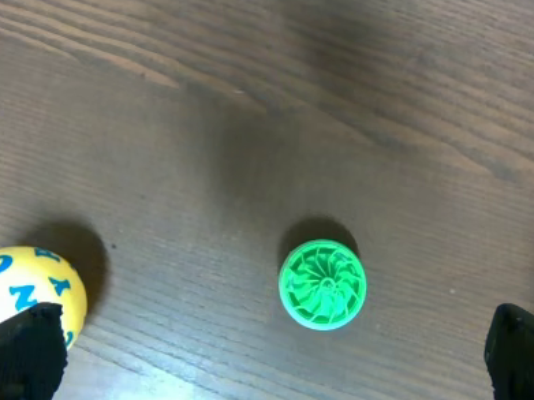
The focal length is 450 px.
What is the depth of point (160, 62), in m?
0.305
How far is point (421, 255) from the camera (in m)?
0.292
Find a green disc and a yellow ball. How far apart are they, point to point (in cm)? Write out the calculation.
Green disc: at (322, 279), depth ≈ 25.7 cm
Yellow ball: at (22, 277), depth ≈ 21.9 cm
Difference in the image plane ≈ 15.4 cm
Depth difference = 25.7 − 21.9 = 3.8 cm
Total distance = √(difference in the image plane² + depth difference²) = √(15.4² + 3.8²) = 15.9 cm
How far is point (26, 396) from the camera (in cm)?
8.3
